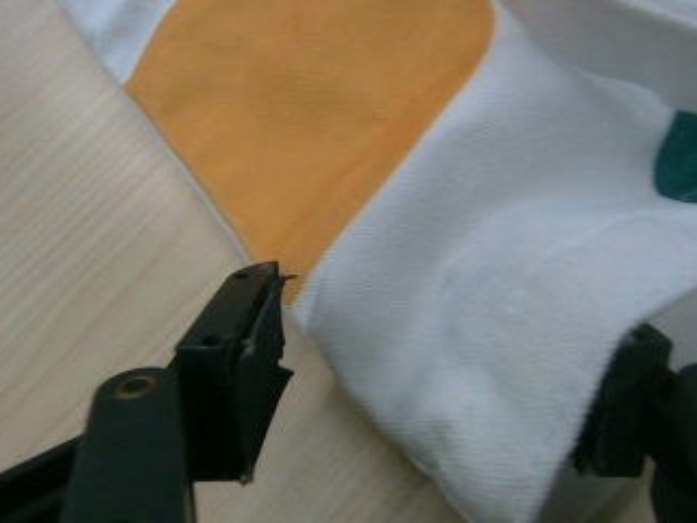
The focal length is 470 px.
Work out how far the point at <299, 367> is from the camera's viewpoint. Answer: 12.0 centimetres.
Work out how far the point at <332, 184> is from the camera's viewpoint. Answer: 15.1 centimetres.
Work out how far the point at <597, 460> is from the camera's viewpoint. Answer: 7.1 centimetres.
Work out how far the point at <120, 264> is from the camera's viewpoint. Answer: 17.2 centimetres.
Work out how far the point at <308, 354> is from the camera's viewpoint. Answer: 11.6 centimetres.
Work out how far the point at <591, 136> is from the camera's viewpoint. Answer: 11.8 centimetres.
